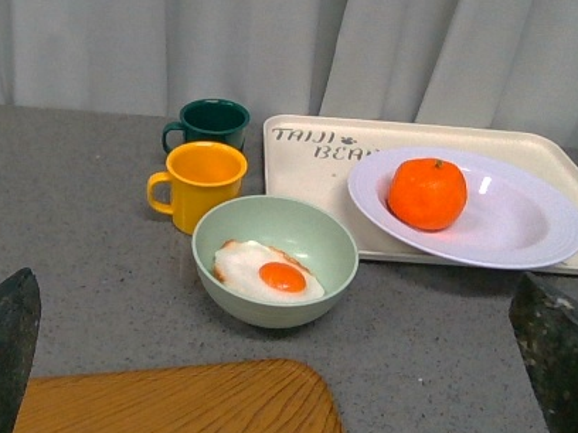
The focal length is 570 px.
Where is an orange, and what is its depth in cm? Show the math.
Pixel: (428, 193)
Opposite edges: (391, 181), (464, 205)
Apparent size = √((464 − 391)² + (205 − 181)²) = 77 px
Actual size ≈ 7.1 cm
Depth = focal length × actual size ÷ apparent size = 570 × 7.1 ÷ 77 = 52.6 cm
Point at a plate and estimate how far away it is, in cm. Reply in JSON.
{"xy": [517, 224], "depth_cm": 58.5}
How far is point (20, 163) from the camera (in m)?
0.648
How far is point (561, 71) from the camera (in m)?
0.686
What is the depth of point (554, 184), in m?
0.662
